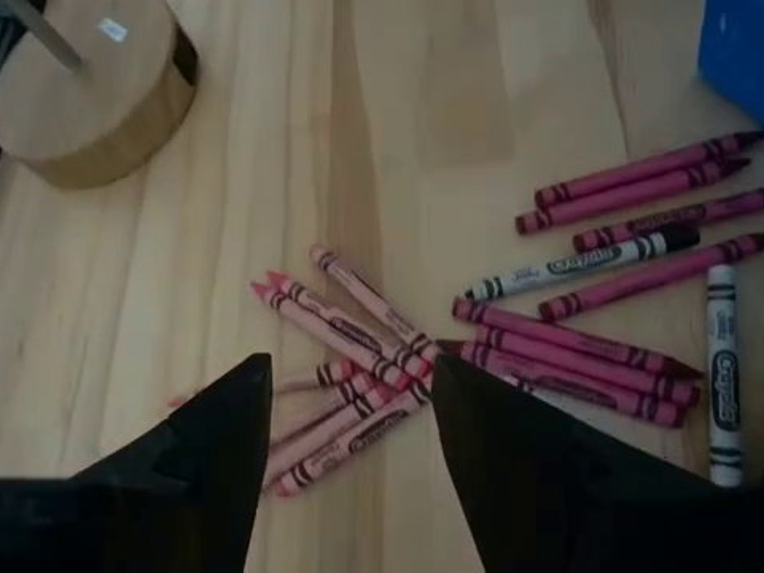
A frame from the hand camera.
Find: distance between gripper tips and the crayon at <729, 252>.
178 mm.
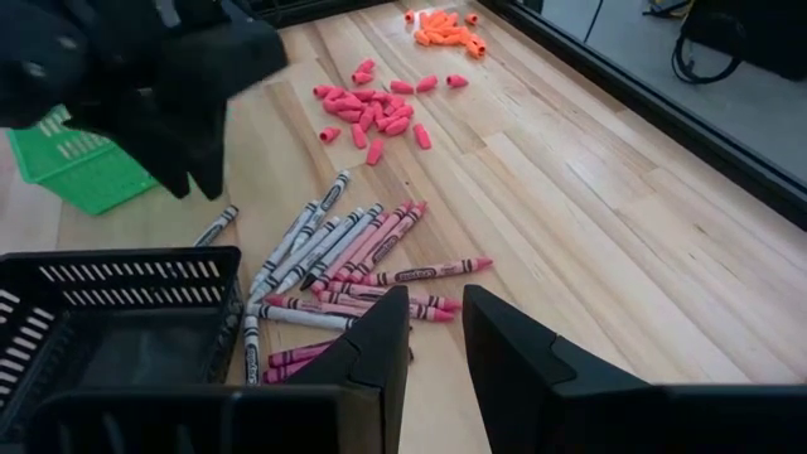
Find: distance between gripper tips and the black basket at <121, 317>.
270 mm.
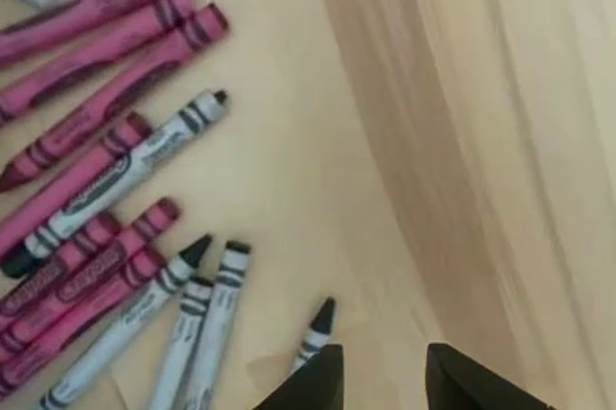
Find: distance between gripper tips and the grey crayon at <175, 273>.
89 mm.
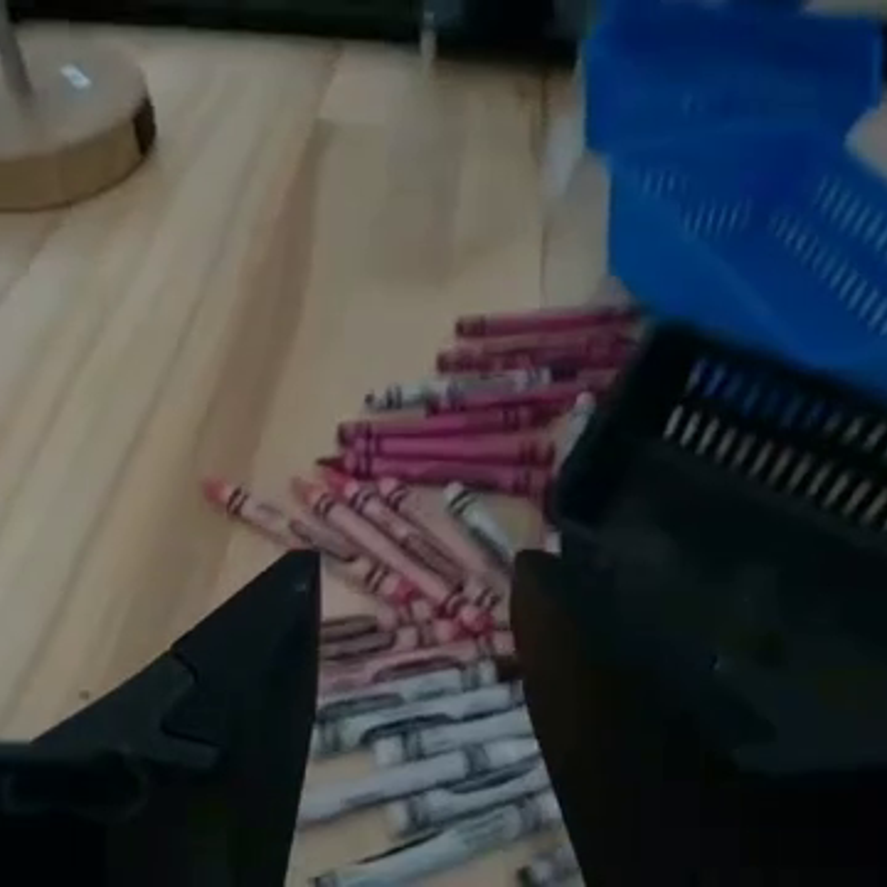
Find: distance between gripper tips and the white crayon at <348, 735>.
152 mm.
